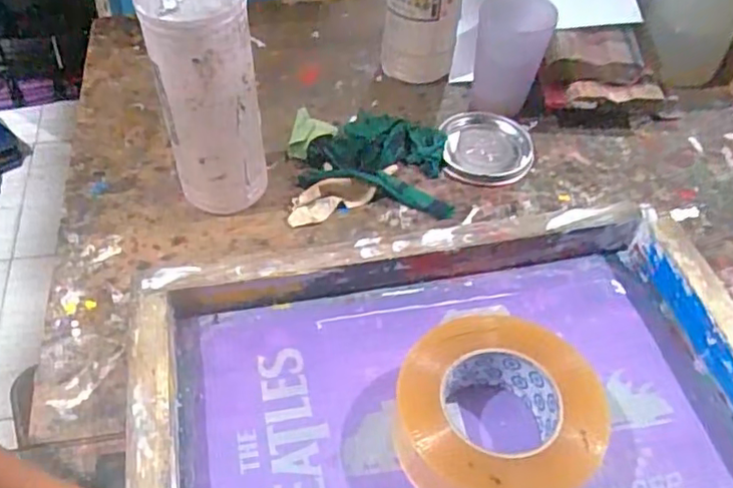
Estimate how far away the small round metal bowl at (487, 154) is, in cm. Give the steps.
Opposite edges: (443, 152), (534, 152)
Physical size ~ 9.3 cm
Size in pixels = 534 - 443 = 91 px
Focal length ~ 640 px
Depth = focal length * physical size / size in pixels = 640 * 9.3 / 91 = 65.4 cm
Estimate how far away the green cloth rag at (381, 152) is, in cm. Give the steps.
Opposite edges: (298, 175), (454, 213)
Physical size ~ 16.0 cm
Size in pixels = sqrt((454 - 298)**2 + (213 - 175)**2) = 161 px
Depth = focal length * physical size / size in pixels = 640 * 16.0 / 161 = 63.6 cm
